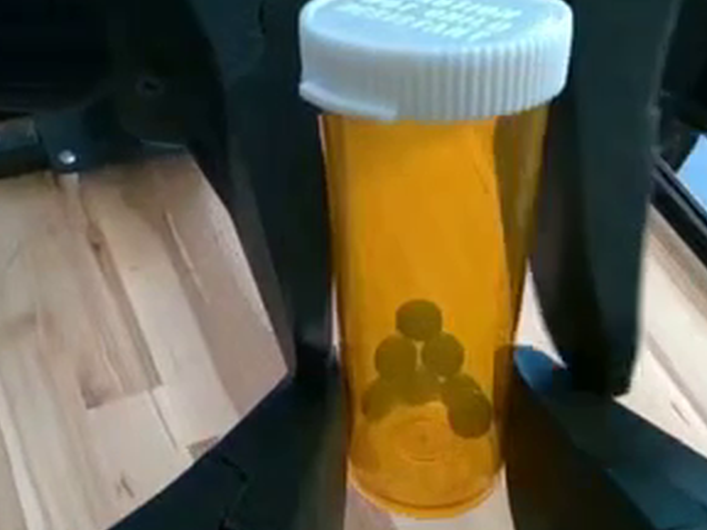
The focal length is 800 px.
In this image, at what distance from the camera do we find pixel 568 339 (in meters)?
0.103

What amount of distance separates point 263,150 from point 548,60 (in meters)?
0.041

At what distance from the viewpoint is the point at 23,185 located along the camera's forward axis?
0.525 m

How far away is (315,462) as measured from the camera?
0.073 metres

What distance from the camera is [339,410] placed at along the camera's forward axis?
0.300 feet

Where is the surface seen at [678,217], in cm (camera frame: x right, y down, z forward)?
(25.5, -3.8, 62.2)

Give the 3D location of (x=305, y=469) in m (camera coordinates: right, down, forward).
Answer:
(-0.004, 0.018, 0.071)

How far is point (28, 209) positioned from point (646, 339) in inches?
16.70

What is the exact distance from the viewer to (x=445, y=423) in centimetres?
9.7

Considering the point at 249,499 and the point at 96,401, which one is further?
the point at 96,401

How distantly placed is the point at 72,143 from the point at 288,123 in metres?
0.457

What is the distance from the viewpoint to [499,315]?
0.092 metres

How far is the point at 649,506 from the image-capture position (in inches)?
2.56

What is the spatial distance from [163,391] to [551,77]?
40.9cm

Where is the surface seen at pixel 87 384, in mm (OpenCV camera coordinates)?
(-150, 67, 450)

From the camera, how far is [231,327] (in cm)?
49.2

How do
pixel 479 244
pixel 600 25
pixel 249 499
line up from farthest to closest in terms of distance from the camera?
pixel 600 25
pixel 479 244
pixel 249 499

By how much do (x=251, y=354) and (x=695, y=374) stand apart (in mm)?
300

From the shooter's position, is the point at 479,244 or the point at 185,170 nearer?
the point at 479,244

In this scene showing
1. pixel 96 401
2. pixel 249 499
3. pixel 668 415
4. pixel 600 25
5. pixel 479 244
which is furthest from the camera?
pixel 668 415

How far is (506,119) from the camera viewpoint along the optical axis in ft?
0.262

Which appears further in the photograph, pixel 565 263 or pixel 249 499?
pixel 565 263

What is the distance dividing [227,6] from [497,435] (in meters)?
0.069
